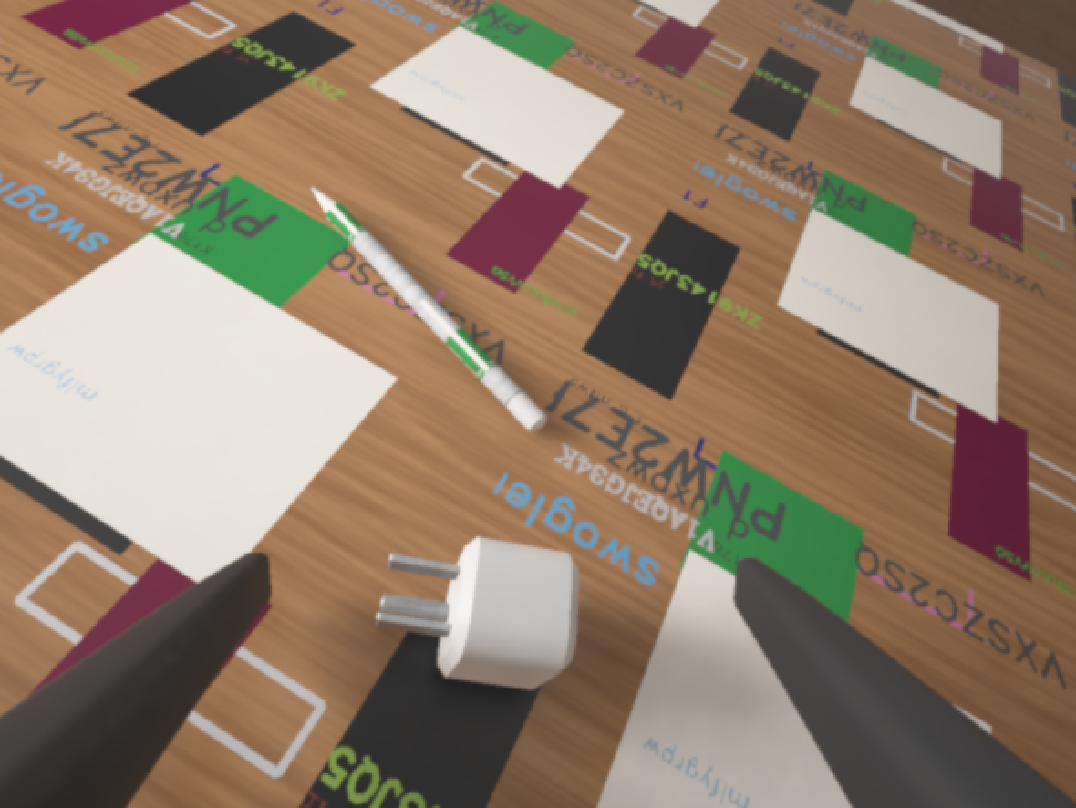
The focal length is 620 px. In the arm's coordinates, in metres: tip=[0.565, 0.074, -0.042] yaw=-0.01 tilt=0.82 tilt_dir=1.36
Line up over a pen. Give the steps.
Pen: at (434, 316)
Where the gripper would land if it went straight down: (484, 604)
Offset right in the image ≈ -0.022 m
Offset up in the image ≈ 0.089 m
Image right, in the arm's axes = (cos(yaw), sin(yaw)) = (cos(-0.01), sin(-0.01)) = (1.000, -0.010)
Image up, in the arm's axes = (-sin(yaw), cos(yaw)) = (0.010, 1.000)
Move = offset right × image right + offset up × image up = -0.022 × (1.000, -0.010) + 0.089 × (0.010, 1.000) = (-0.021, 0.089) m
Target = tip + move = (0.565, 0.074) + (-0.021, 0.089) = (0.544, 0.163) m
Distance to move = √((-0.021)² + 0.089²) = 0.091 m
Lined up before the move (within 0.02 m)? 0.091 ≥ 0.02, so no
